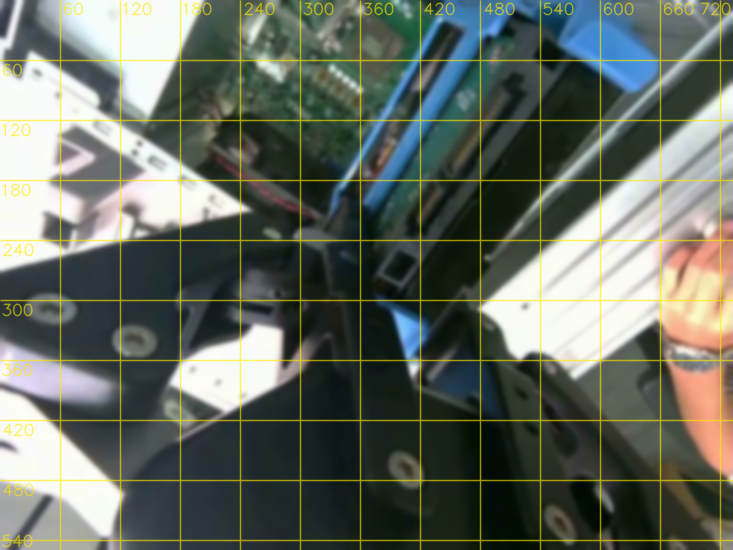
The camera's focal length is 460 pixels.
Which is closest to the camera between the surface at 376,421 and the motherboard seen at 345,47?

Going with the surface at 376,421.

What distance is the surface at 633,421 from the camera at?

The surface at 633,421 sits about 184.7 cm away.

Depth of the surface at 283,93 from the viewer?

Its depth is about 41.2 cm.

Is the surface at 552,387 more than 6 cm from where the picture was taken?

yes

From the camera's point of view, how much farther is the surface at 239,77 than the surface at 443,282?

It's 27.6 cm farther away.

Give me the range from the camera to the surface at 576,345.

The surface at 576,345 sits about 57.1 cm away.

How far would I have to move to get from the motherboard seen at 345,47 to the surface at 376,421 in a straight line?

That's roughly 38.5 cm.

